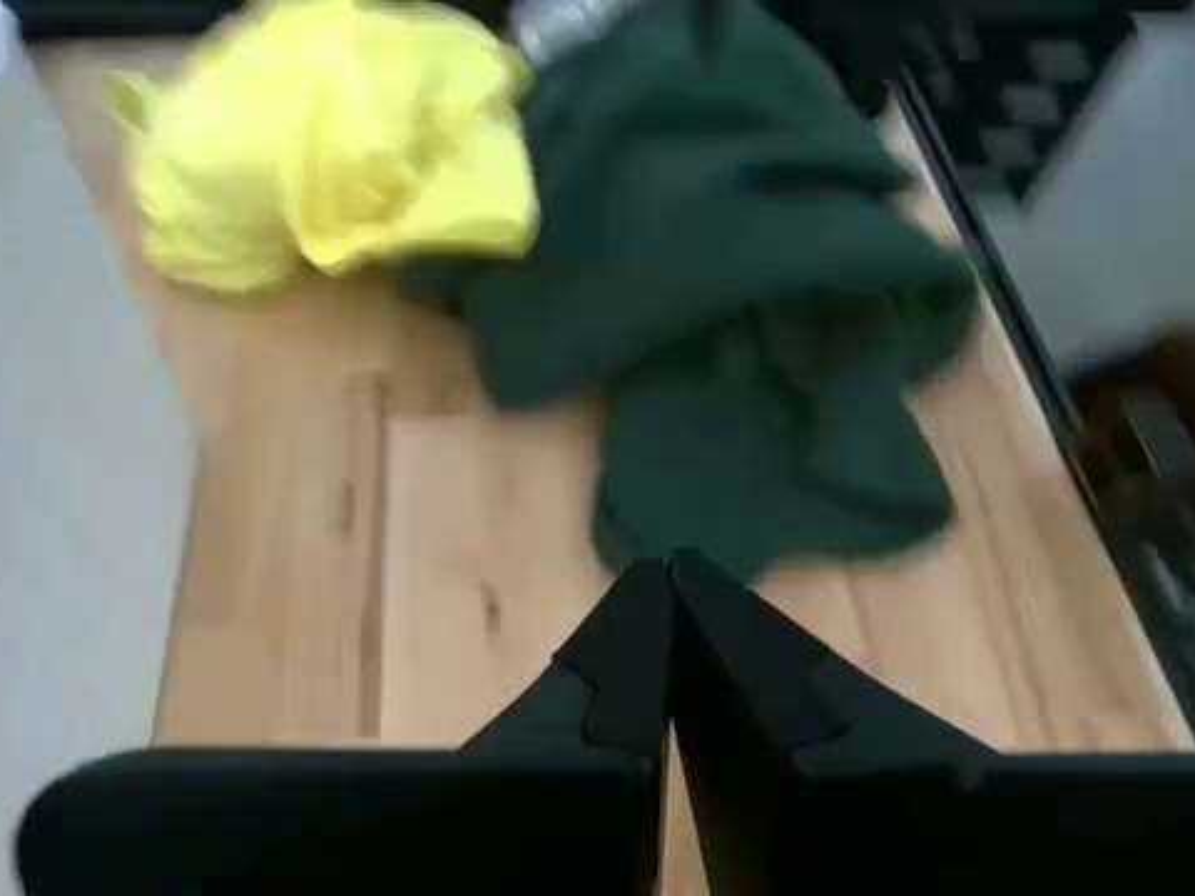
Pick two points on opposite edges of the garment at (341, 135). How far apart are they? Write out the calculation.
Physical size ≈ 21.4 cm
Endpoints: (136, 163), (516, 113)
Size in the image = √((516 − 136)² + (163 − 113)²) = 383 px
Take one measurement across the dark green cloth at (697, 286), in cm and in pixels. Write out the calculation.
Physical size ≈ 31.4 cm
Endpoints: (541, 76), (893, 549)
Size in the image = √((893 − 541)² + (549 − 76)²) = 590 px
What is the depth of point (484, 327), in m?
0.410
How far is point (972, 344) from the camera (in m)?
0.449
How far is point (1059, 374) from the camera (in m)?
0.471
